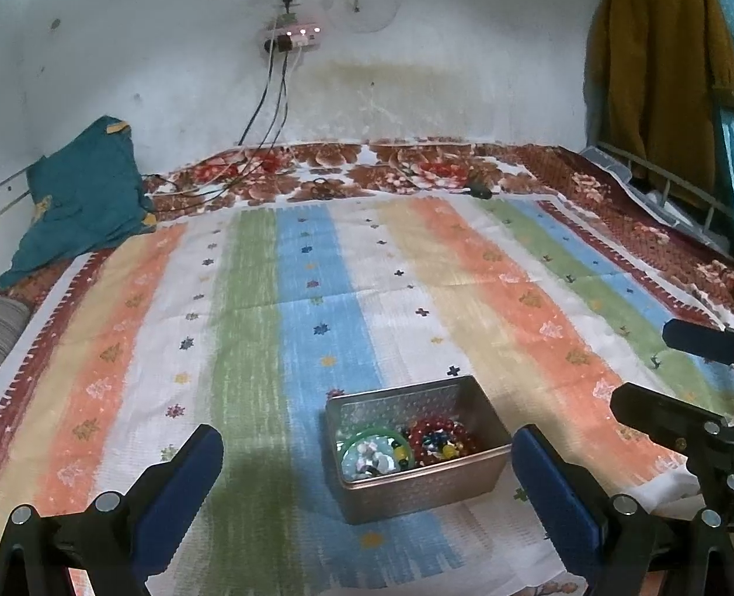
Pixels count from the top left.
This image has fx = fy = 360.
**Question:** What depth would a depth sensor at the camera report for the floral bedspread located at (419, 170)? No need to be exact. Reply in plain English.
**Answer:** Close to 1.01 m.

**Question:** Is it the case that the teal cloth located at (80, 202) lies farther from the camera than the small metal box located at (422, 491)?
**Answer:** Yes.

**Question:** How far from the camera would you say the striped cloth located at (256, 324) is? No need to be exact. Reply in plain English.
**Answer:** Close to 0.48 m.

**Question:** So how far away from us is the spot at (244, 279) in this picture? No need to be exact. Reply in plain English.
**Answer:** 0.57 m from the camera.

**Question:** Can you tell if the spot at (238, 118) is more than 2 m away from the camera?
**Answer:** No.

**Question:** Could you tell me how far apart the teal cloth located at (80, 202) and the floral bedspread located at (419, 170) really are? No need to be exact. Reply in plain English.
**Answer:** ~0.97 m

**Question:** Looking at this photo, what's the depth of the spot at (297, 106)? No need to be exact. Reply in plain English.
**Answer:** 1.00 m from the camera.

